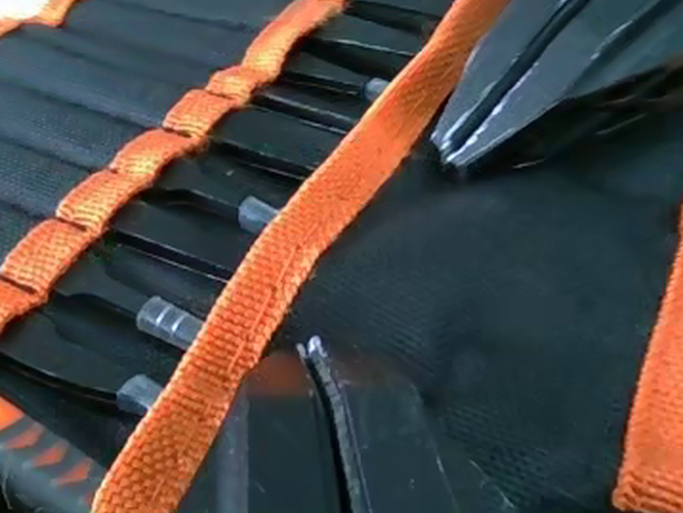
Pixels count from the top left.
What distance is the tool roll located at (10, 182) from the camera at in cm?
13.4
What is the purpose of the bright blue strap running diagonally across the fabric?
The strap running diagonally across the fabric is orange, not blue.
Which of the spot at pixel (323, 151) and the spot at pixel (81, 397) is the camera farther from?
spot at pixel (323, 151)
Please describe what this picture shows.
Two gripper fingers are positioned over a dark fabric tool roll with orange straps, which holds a row of slender dark tools.
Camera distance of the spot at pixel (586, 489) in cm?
9.7
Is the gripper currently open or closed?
The gripper is open.
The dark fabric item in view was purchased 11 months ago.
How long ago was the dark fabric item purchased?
11 months ago.
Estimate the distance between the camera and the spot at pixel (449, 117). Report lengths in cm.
12.9
